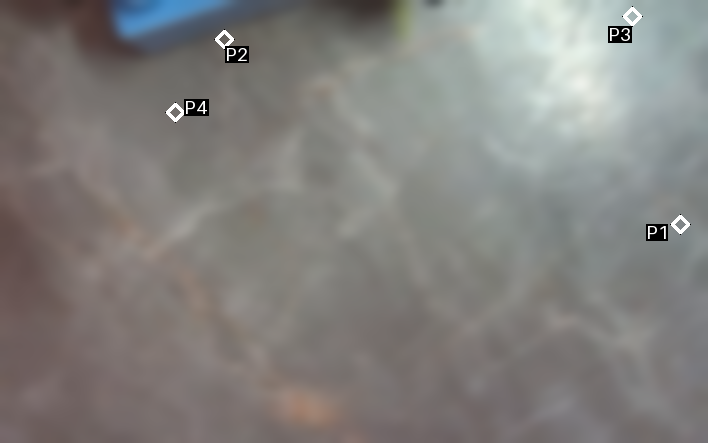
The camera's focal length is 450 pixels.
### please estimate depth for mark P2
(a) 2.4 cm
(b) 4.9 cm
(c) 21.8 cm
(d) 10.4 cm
(d)

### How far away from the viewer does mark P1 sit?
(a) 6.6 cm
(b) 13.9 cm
(b)

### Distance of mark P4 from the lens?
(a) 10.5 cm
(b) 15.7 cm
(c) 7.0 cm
(a)

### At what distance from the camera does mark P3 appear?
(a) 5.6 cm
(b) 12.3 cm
(b)

